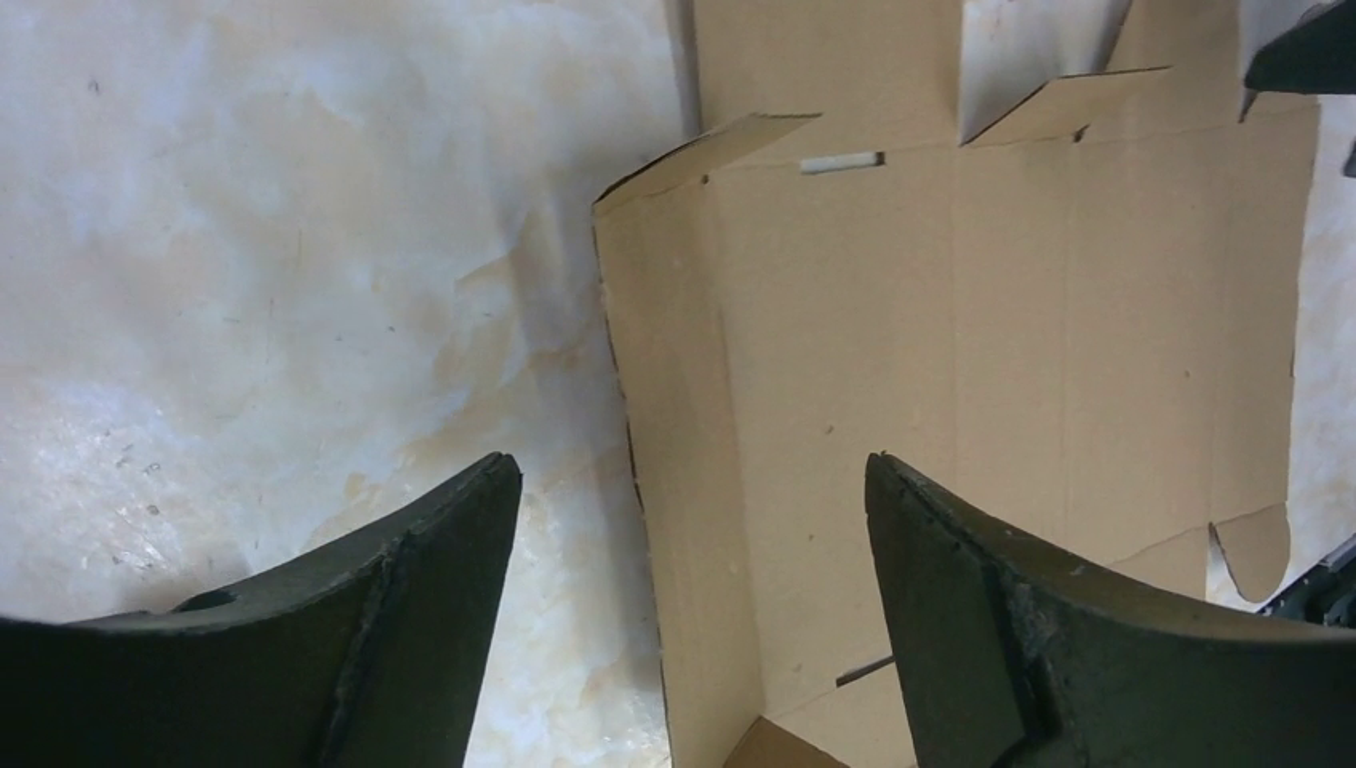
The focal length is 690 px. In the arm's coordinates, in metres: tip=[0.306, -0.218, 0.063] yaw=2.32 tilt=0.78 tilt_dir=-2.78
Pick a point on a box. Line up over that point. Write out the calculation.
Box: pixel (990, 303)
Spot straight below the gripper: (639, 434)
Gap right in the picture ≈ 0.130 m
Gap up in the picture ≈ 0.034 m
Picture right, in the arm's axes = (cos(yaw), sin(yaw)) = (cos(2.32), sin(2.32)) = (-0.681, 0.732)
Picture up, in the arm's axes = (-sin(yaw), cos(yaw)) = (-0.732, -0.681)
Move = gap right × picture right + gap up × picture up = 0.130 × (-0.681, 0.732) + 0.034 × (-0.732, -0.681) = (-0.113, 0.072) m
Target = tip + move = (0.306, -0.218) + (-0.113, 0.072) = (0.193, -0.146) m
Distance to move = √((-0.113)² + 0.072²) = 0.134 m
Lined up to begin with (within 0.02 m)? 0.134 ≥ 0.02, so no
